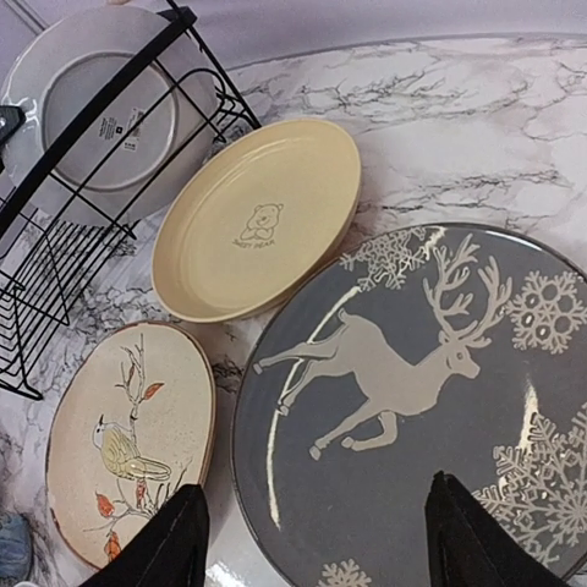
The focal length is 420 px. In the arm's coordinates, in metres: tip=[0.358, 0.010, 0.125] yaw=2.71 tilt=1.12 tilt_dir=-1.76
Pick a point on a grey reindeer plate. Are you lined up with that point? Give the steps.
Grey reindeer plate: pixel (455, 349)
Spot straight below the gripper: (417, 515)
Error right in the image ≈ 0.029 m
Error up in the image ≈ 0.081 m
Image right, in the arm's axes = (cos(yaw), sin(yaw)) = (cos(2.71), sin(2.71)) = (-0.908, 0.418)
Image up, in the arm's axes = (-sin(yaw), cos(yaw)) = (-0.418, -0.908)
Move = error right · image right + error up · image up = 0.029 · (-0.908, 0.418) + 0.081 · (-0.418, -0.908) = (-0.060, -0.061) m
New position = tip + move = (0.358, 0.010) + (-0.060, -0.061) = (0.298, -0.051) m
Distance to move = √((-0.060)² + (-0.061)²) = 0.086 m
Lined up (within 0.02 m)? 0.086 ≥ 0.02, so no
